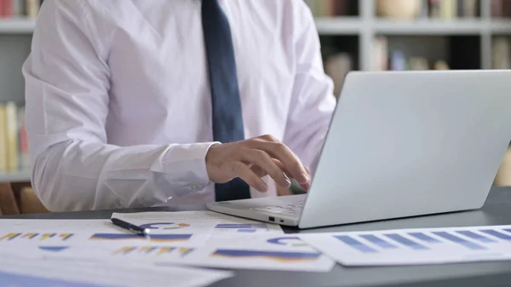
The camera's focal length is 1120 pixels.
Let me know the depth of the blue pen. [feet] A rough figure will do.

6 ft.

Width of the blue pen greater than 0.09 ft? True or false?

False.

